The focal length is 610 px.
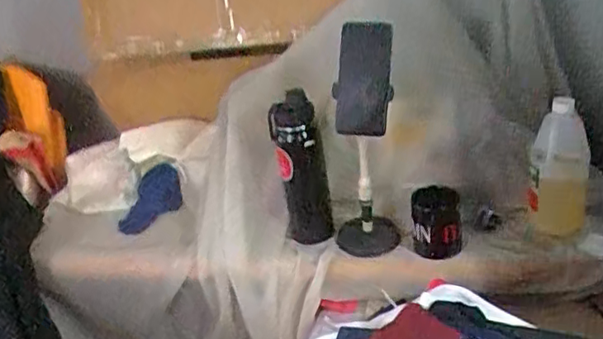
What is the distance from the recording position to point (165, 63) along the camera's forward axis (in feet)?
4.758

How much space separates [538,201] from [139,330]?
2.778 feet

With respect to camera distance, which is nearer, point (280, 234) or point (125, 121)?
point (280, 234)

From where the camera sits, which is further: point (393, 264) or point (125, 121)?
point (125, 121)

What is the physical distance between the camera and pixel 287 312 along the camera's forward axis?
3.560 ft

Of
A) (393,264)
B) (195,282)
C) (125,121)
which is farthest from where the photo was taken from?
(125,121)

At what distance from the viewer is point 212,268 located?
1140mm

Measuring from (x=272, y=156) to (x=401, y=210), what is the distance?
25.6cm

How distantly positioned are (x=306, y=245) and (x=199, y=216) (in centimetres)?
24.0

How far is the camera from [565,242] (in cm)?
104.5

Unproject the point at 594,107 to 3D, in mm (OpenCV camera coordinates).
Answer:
(442, -94, 915)

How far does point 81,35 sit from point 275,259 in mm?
855

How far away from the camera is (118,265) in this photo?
128.2 centimetres

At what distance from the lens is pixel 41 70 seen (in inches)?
63.40

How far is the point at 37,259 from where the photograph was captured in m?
1.385

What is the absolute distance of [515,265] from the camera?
3.352ft

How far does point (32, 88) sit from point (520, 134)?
1245 mm

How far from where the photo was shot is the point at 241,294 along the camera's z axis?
1.115 metres

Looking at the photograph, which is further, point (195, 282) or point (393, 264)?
point (195, 282)

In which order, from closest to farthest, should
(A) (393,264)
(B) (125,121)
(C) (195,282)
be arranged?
(A) (393,264)
(C) (195,282)
(B) (125,121)

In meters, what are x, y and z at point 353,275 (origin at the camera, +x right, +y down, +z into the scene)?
(0.093, 0.192, 1.096)

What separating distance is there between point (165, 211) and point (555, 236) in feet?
2.498

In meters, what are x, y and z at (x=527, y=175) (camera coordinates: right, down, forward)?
(0.381, 0.010, 1.022)
